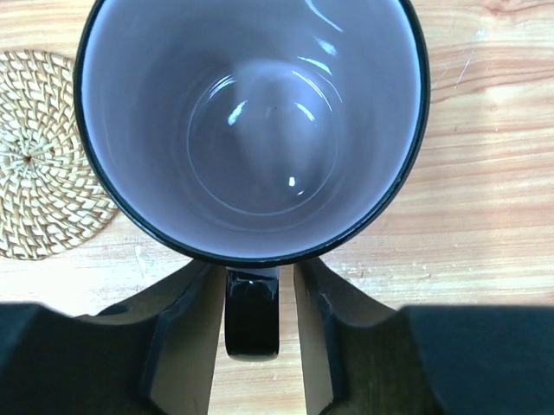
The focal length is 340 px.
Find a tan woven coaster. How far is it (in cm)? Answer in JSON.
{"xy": [56, 205], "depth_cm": 17.2}
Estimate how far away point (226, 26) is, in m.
0.118
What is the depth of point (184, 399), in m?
0.080
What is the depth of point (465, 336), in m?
0.032
